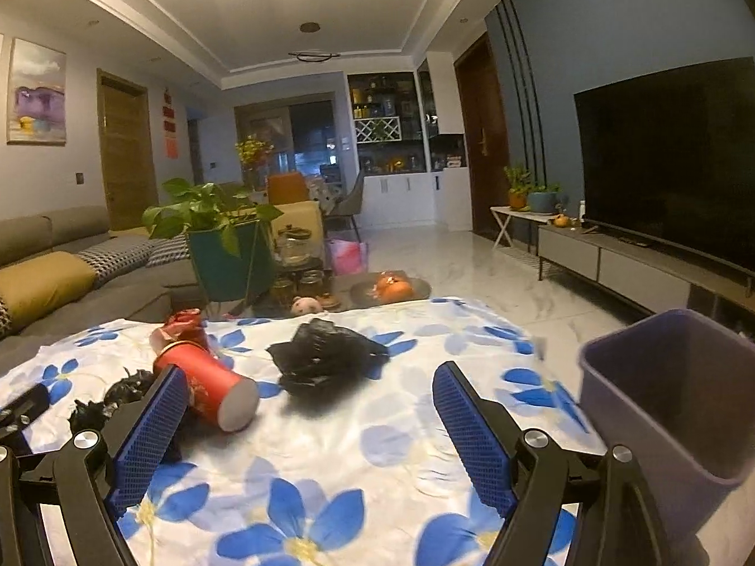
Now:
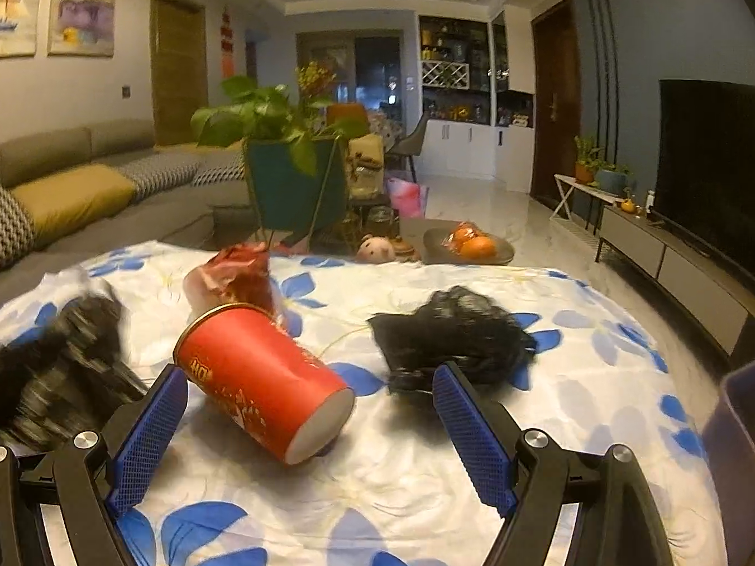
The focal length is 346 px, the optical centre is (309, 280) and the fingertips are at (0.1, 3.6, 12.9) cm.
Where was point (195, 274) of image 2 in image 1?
[156, 332]
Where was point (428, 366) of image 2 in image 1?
[297, 368]
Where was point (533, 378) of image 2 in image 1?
[385, 371]
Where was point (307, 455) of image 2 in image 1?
[232, 429]
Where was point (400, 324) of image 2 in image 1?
[284, 348]
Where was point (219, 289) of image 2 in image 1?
[172, 340]
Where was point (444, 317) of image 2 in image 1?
[302, 337]
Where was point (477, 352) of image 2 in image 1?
[324, 355]
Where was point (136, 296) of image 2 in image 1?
[115, 356]
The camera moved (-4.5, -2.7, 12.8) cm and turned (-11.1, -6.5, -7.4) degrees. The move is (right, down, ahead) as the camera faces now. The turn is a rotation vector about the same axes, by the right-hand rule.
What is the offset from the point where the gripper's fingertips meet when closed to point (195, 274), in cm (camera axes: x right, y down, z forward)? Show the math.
In image 1: (156, 332)
Lens distortion: too large to triangulate
Depth ≈ 23.6 cm
Right of the camera ≈ -8.1 cm
Down from the camera ≈ -0.5 cm
Offset = (right, down, depth) - fingertips = (-8.1, -0.5, 23.6) - (0.1, 3.6, 12.9) = (-8.2, -4.1, 10.7) cm
Would the fingertips close on that exact spot? no
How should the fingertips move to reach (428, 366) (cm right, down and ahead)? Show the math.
In image 1: (297, 368)
Lens distortion: small
Corrected for the turn = (297, 368) rotated by (11.1, 6.5, 7.4) degrees = (329, 300)
Shift in x = 329 - 428 = -99 px
Pixels from centre = 329 - 309 = 20 px
Depth = (focal length × move right - pixels from centre × move ahead) / shift = (346 × (-4.5) - 20 × 12.8) / (-99) = (-1557 - 256) / (-99) = -1813 / (-99) = 18.3 cm
Right of the camera ≈ 6.7 cm
Down from the camera ≈ 4.9 cm
Offset = (right, down, depth) - fingertips = (6.7, 4.9, 18.3) - (0.1, 3.6, 12.9) = (6.6, 1.3, 5.4) cm
Would the fingertips close on that exact spot? no
